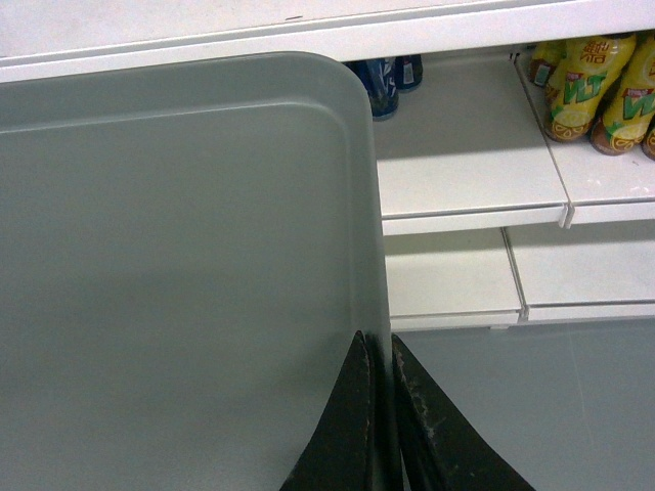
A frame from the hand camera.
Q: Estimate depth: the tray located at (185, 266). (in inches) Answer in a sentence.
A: The tray located at (185, 266) has a depth from the camera of 4.7 inches.
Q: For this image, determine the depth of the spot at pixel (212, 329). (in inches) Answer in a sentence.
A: From the viewpoint of this photo, the spot at pixel (212, 329) is 4.4 inches away.
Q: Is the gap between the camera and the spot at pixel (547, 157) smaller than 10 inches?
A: No.
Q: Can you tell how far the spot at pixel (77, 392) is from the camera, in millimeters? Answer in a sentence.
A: In this image, the depth of the spot at pixel (77, 392) is roughly 110 millimeters.
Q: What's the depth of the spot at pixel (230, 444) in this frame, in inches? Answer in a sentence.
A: From the lens, the spot at pixel (230, 444) is about 3.9 inches away.
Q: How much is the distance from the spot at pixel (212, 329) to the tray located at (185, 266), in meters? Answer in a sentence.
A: As the crow flies, the spot at pixel (212, 329) to the tray located at (185, 266) is 0.021 meters.
